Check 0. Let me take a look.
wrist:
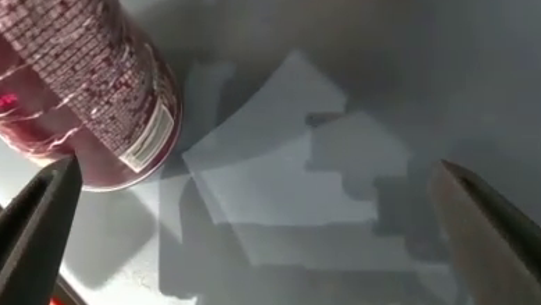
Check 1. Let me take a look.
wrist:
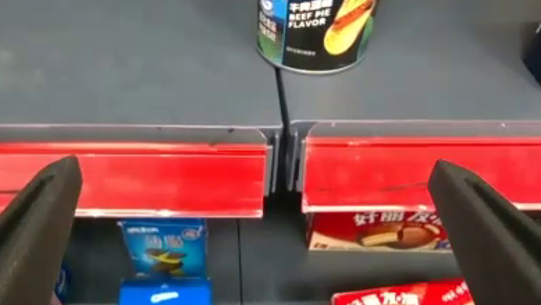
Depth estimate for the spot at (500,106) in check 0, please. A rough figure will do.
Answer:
22 cm
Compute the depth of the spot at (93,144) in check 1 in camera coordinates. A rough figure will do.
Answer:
23 cm
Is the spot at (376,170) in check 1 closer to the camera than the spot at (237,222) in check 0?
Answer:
no
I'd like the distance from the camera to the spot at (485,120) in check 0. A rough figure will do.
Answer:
22 cm
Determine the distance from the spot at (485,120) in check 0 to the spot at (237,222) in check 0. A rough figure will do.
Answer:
12 cm
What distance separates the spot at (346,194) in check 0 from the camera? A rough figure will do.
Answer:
21 cm
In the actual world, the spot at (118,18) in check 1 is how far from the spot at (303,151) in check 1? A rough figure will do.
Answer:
16 cm
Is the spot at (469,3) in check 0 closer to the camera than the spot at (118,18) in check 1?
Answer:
yes
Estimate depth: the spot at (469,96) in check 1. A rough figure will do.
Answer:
26 cm
